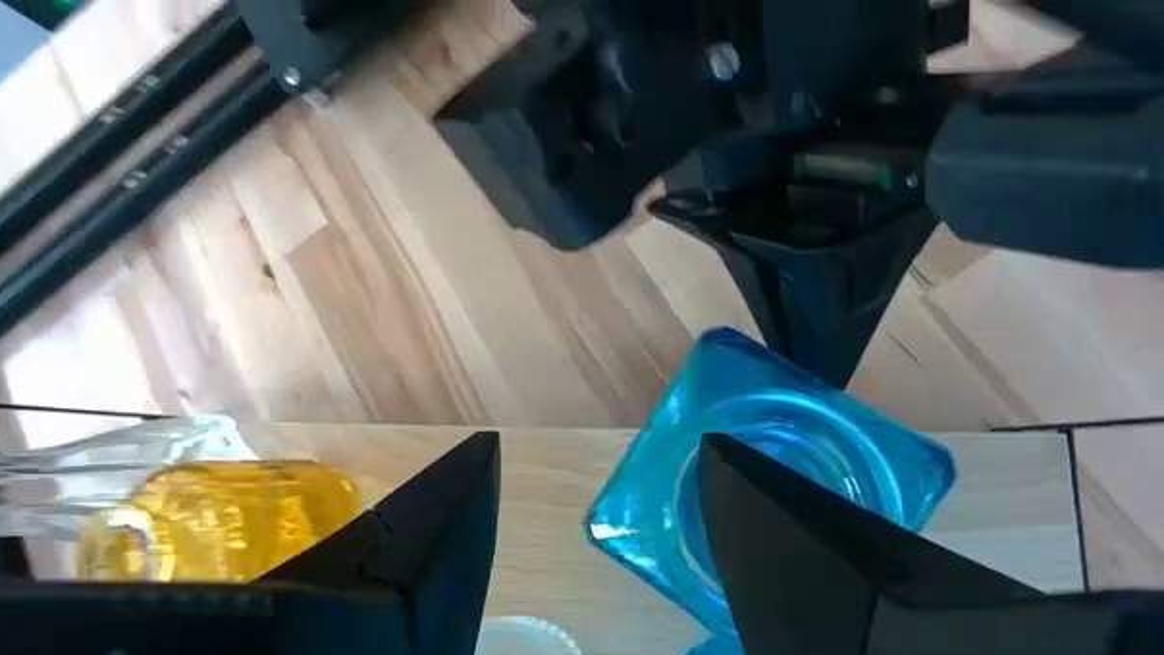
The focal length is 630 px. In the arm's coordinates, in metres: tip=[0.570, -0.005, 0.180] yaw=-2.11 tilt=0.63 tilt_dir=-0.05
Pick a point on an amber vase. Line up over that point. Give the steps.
Amber vase: at (222, 521)
Spot straight below the gripper: (709, 470)
Offset right in the picture ≈ -0.148 m
Offset up in the picture ≈ -0.016 m
Picture right, in the arm's axes = (cos(yaw), sin(yaw)) = (cos(-2.11), sin(-2.11)) = (-0.513, -0.858)
Picture up, in the arm's axes = (-sin(yaw), cos(yaw)) = (0.858, -0.513)
Move = offset right * picture right + offset up * picture up = -0.148 * (-0.513, -0.858) + (-0.016) * (0.858, -0.513) = (0.062, 0.135) m
Target = tip + move = (0.570, -0.005) + (0.062, 0.135) = (0.632, 0.130) m
Distance to move = sqrt(0.062^2 + 0.135^2) = 0.149 m
Lined up before the move (within 0.02 m)? 0.149 >= 0.02, so no
